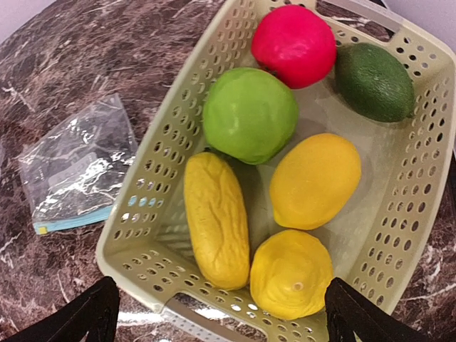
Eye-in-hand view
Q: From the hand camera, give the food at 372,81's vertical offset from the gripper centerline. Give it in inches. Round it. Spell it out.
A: three inches up
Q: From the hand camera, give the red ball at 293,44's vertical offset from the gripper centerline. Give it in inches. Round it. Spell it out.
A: four inches up
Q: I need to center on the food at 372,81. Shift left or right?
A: right
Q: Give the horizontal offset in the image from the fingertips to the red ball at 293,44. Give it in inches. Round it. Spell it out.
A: two inches right
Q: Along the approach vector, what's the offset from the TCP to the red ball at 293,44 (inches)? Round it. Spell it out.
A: five inches
